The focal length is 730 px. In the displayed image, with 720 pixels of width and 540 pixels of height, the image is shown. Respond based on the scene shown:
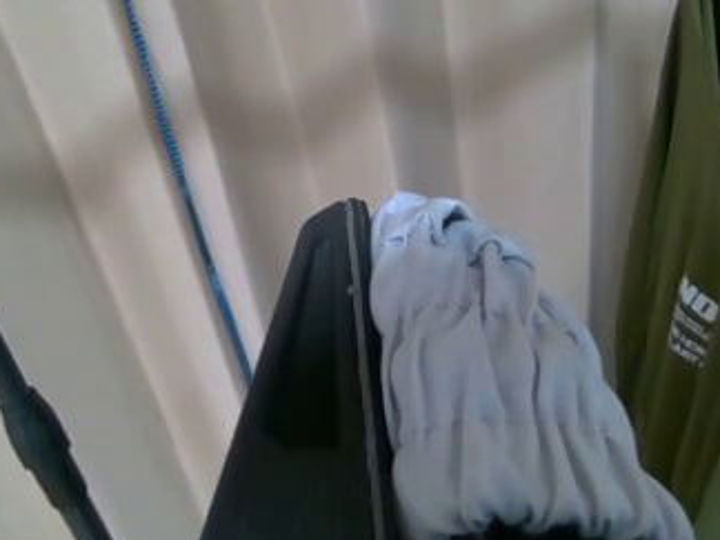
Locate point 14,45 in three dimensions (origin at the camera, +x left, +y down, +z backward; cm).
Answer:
(31.0, -20.2, -63.4)

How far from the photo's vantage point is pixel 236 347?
0.790 metres

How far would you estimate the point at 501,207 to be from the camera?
31.46 inches

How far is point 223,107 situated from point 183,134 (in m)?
0.043

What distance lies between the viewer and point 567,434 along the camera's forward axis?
0.265ft

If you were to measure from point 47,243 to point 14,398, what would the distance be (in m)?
0.317

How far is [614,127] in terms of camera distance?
0.717 m

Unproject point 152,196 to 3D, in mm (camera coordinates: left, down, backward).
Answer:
(197, -70, -682)

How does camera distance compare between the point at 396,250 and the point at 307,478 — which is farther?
the point at 396,250

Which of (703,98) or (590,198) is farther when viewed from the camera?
(590,198)

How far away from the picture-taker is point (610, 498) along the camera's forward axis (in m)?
0.076

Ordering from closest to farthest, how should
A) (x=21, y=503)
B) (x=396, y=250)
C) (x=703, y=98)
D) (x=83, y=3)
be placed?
(x=396, y=250)
(x=703, y=98)
(x=83, y=3)
(x=21, y=503)

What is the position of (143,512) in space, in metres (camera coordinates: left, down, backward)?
(0.288, 0.321, -0.957)

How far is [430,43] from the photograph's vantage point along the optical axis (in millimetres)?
684

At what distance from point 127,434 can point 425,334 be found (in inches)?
34.52

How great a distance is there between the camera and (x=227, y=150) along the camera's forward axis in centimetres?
65.8

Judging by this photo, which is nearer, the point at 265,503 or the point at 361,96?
the point at 265,503

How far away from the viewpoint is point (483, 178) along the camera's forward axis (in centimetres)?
78.7

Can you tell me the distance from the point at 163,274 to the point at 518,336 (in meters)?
0.695

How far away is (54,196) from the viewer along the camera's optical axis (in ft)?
2.354

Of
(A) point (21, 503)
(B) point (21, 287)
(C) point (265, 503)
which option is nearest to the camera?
(C) point (265, 503)

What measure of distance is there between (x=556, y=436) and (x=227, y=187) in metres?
0.615

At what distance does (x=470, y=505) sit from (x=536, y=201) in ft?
2.410
